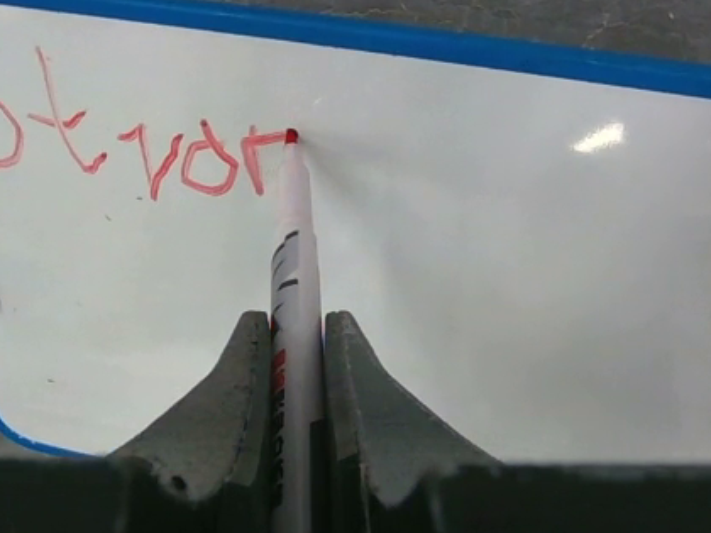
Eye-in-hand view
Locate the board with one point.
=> (579, 308)
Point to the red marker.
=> (290, 241)
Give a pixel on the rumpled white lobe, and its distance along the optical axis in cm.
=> I can't tell, because I don't see any rumpled white lobe.
